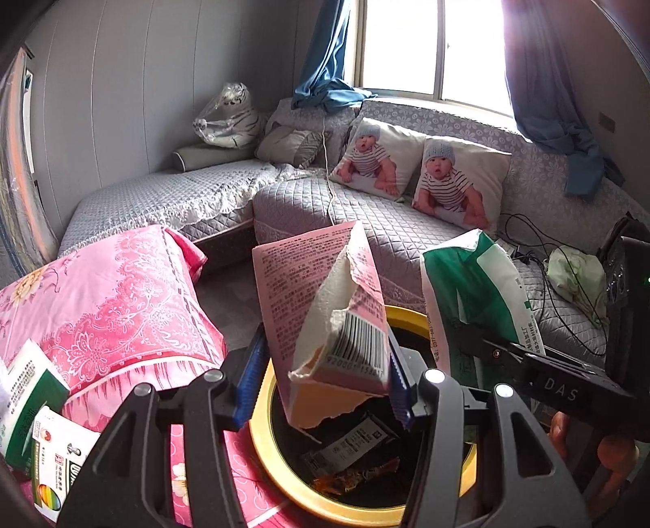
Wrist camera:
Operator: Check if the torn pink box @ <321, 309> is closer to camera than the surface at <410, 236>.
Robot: yes
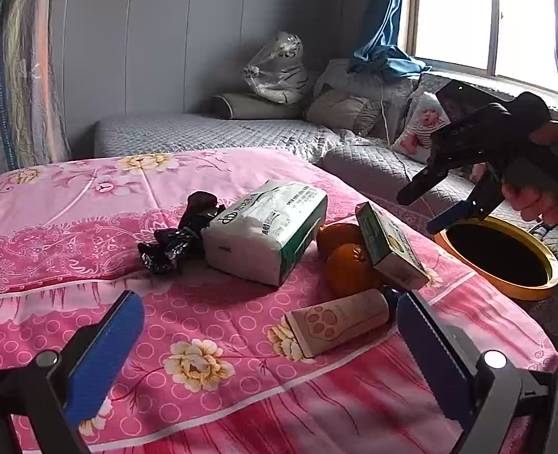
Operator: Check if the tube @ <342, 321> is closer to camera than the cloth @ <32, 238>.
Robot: yes
